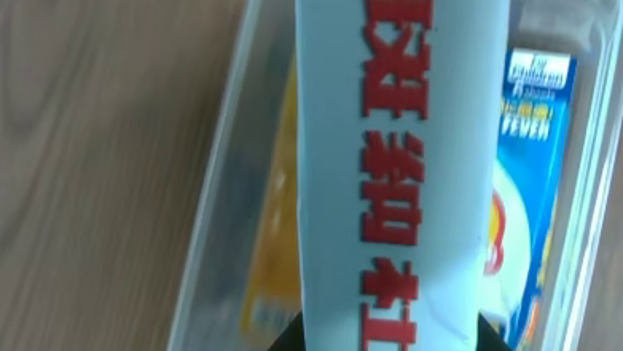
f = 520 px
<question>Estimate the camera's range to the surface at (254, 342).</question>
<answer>about 20.0 cm</answer>
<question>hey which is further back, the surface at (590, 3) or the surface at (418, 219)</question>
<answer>the surface at (590, 3)</answer>
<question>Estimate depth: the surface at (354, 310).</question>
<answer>about 7.0 cm</answer>
